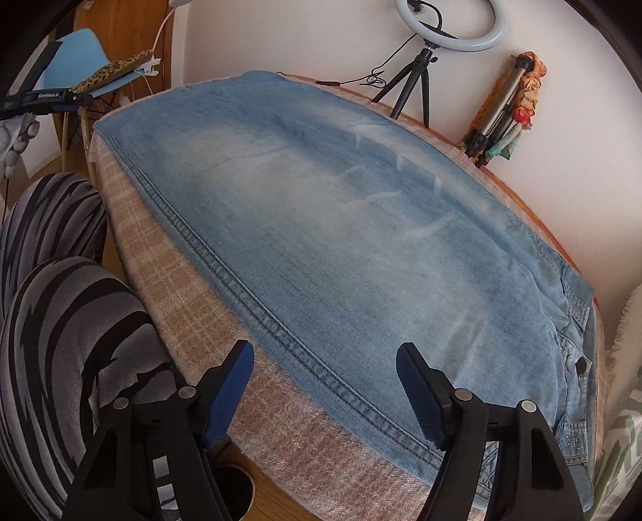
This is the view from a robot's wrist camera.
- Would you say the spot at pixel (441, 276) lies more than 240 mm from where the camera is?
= Nope.
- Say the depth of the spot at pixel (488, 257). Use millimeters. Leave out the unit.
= 195
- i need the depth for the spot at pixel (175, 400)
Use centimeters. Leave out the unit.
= 6.3
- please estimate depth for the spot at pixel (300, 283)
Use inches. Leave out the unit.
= 6.4
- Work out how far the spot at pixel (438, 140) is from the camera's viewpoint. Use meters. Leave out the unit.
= 0.405
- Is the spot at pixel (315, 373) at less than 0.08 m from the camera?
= Nope.
